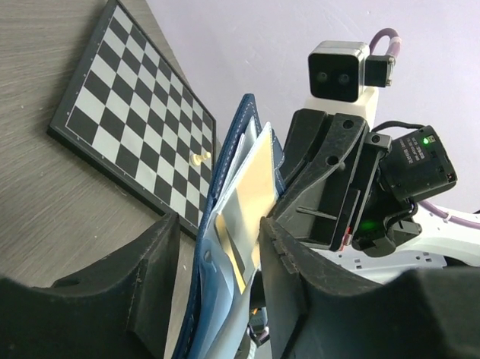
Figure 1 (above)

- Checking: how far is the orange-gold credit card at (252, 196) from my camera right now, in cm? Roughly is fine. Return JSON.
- {"estimate_cm": 17}
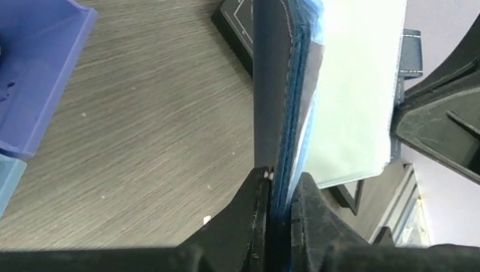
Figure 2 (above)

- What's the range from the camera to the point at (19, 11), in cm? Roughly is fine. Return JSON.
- {"estimate_cm": 21}
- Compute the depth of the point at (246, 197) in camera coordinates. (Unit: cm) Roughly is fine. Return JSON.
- {"estimate_cm": 11}
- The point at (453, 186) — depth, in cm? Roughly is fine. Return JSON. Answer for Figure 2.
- {"estimate_cm": 79}
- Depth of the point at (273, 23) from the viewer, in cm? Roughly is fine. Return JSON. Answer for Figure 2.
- {"estimate_cm": 13}
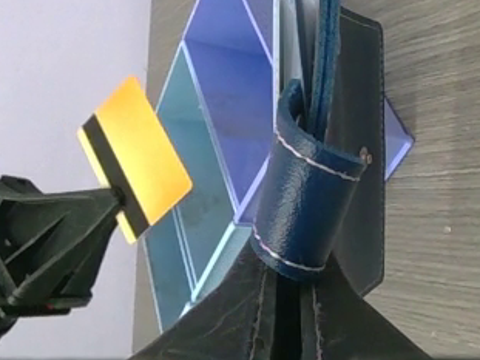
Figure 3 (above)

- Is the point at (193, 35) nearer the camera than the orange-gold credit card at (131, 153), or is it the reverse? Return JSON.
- {"estimate": "orange-gold credit card at (131, 153)"}
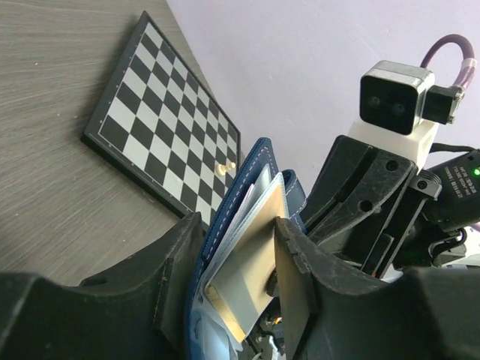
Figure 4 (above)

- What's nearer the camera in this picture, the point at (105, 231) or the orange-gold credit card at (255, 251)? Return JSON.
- {"estimate": "orange-gold credit card at (255, 251)"}
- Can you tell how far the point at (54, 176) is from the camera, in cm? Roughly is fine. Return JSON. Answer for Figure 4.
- {"estimate_cm": 32}
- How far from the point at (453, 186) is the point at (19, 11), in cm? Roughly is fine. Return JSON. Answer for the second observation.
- {"estimate_cm": 79}
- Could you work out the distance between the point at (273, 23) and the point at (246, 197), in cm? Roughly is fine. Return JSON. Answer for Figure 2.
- {"estimate_cm": 5}
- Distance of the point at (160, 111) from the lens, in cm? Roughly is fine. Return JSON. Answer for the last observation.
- {"estimate_cm": 48}
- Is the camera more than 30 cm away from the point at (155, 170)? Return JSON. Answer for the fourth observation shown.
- {"estimate": true}
